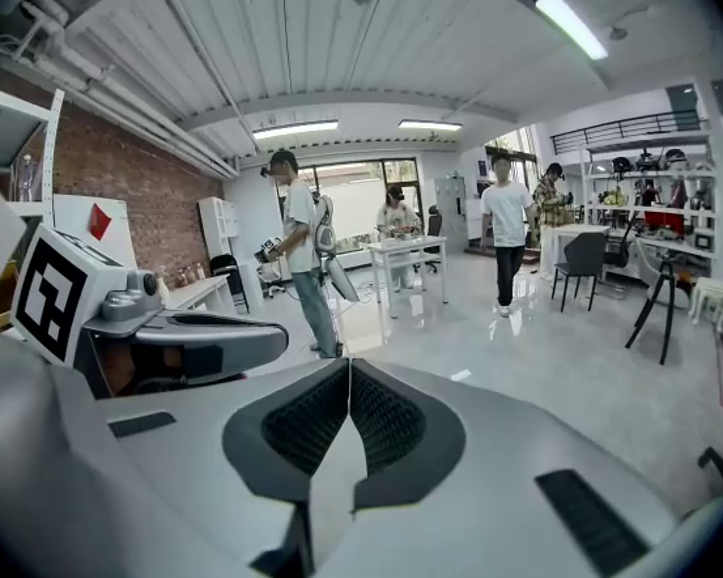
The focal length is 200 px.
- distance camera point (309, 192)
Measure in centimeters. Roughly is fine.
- About 118 centimeters.
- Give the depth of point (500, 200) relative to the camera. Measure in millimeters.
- About 1499 millimeters.
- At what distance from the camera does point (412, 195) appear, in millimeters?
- About 4499 millimeters.
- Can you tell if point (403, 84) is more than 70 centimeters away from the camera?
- Yes.
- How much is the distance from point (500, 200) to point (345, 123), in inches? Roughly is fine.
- About 114 inches.
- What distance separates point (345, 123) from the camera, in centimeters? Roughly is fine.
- About 275 centimeters.
